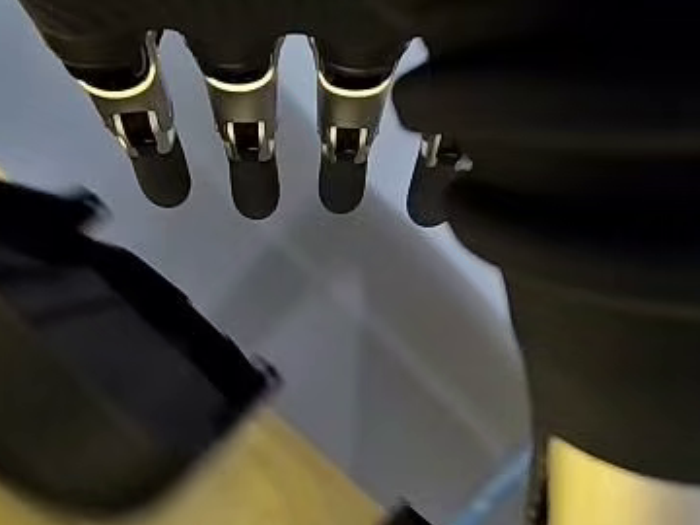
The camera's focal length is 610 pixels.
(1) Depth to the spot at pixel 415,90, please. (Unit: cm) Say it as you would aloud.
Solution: six centimetres
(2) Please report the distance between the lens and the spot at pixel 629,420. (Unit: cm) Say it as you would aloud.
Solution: six centimetres
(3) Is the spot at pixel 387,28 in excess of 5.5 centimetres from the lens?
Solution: yep
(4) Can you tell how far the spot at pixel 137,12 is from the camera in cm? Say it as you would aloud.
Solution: eight centimetres
